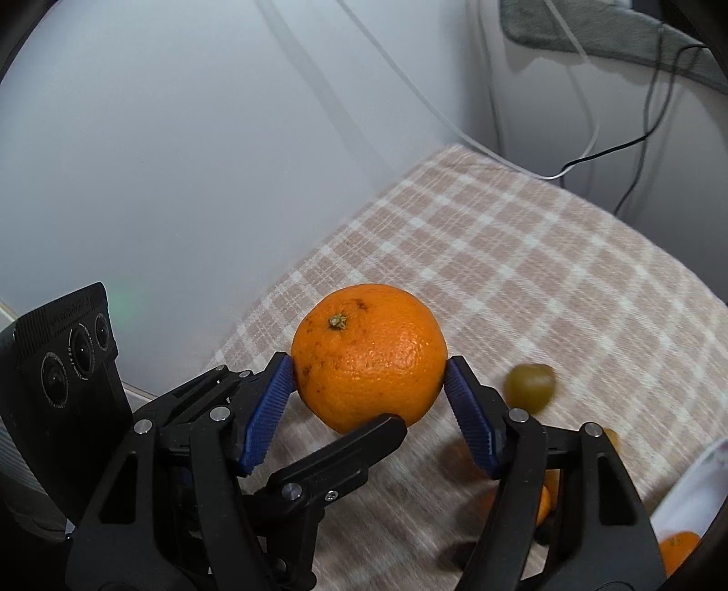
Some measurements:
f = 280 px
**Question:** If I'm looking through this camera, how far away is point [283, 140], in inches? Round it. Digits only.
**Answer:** 8

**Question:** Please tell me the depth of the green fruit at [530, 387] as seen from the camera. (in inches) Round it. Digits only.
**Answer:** 5

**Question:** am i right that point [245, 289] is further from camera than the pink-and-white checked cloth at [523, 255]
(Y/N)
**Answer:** Y

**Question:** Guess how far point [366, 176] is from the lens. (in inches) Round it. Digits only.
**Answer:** 11

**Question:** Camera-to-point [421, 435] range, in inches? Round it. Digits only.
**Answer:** 6

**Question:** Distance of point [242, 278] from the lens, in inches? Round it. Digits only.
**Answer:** 10

